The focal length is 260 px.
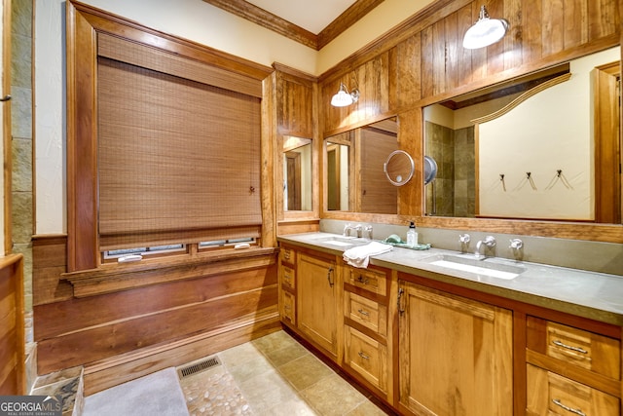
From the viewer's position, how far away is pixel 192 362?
2072 mm

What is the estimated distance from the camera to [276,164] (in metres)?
2.56

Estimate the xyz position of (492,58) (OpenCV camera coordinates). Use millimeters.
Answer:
(1108, -914, 1578)

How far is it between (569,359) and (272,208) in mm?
2158

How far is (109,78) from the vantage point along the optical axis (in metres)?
1.77

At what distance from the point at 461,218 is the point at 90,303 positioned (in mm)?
2592

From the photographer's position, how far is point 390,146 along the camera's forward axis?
2191 millimetres

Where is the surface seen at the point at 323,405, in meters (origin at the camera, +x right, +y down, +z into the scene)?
(0.08, 1.26, 1.63)

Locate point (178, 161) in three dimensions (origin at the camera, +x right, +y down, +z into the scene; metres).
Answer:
(-1.05, -0.37, 2.03)

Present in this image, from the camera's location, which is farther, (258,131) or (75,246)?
(258,131)

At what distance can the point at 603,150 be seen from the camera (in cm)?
125

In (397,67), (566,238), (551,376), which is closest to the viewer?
(551,376)

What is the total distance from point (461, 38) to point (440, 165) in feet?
2.72

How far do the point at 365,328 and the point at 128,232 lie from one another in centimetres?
177

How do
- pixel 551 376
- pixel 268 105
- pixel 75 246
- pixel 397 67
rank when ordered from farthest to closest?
pixel 268 105, pixel 397 67, pixel 75 246, pixel 551 376

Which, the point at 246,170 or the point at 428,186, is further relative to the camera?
the point at 246,170

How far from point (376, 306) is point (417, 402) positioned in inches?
19.7

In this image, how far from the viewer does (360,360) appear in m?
1.67

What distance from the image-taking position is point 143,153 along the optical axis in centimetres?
189

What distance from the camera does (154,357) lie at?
1.94 meters

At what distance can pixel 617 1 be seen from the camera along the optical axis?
3.90 feet

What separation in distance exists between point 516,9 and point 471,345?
183 cm

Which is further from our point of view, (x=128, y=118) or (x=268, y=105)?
(x=268, y=105)
